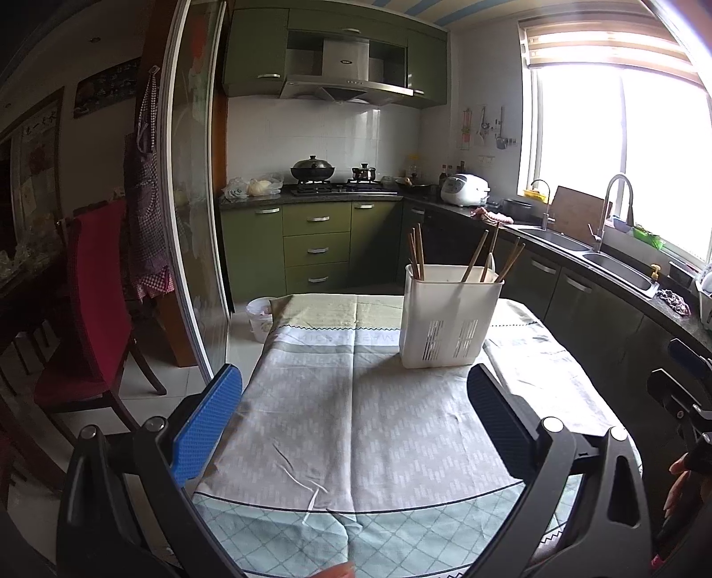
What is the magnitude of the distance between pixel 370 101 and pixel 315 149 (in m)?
0.64

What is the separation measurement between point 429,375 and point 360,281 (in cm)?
172.1

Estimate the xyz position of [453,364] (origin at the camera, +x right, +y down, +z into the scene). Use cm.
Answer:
(16.7, 12.2, 42.8)

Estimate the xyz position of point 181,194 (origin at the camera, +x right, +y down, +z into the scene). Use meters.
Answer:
(-0.599, -0.336, 0.773)

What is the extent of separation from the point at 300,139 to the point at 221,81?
0.85 meters

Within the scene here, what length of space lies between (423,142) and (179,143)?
7.116 feet

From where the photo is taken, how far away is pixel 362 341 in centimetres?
49.6

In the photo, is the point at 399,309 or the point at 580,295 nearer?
the point at 399,309

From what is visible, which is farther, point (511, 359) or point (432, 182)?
point (432, 182)

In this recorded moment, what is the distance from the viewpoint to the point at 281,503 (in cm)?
21.8

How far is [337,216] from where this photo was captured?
1.82m

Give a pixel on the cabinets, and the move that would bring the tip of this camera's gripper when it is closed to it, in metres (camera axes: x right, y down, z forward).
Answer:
(316, 249), offset (-0.257, -0.326, 1.746)

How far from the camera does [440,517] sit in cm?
20.5

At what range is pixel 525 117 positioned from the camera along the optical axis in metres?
1.29

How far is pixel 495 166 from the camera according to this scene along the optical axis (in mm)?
1645

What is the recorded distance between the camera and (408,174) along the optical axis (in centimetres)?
228.7

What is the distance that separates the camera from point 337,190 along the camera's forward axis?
1.90 metres
